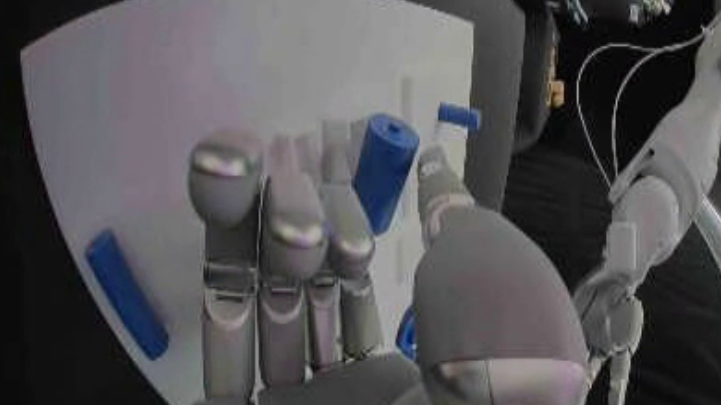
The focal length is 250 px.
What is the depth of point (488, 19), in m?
0.32
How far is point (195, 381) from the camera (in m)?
0.11
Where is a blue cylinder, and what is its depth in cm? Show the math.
Location: (383, 169)
Endpoints: (356, 166), (405, 183)
Apparent span = √((405 − 356)² + (183 − 166)²) = 52 px
Actual span ≈ 3.2 cm
Depth = focal length × actual span ÷ apparent span = 250 × 3.2 ÷ 52 = 15.4 cm
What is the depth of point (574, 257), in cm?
124.1
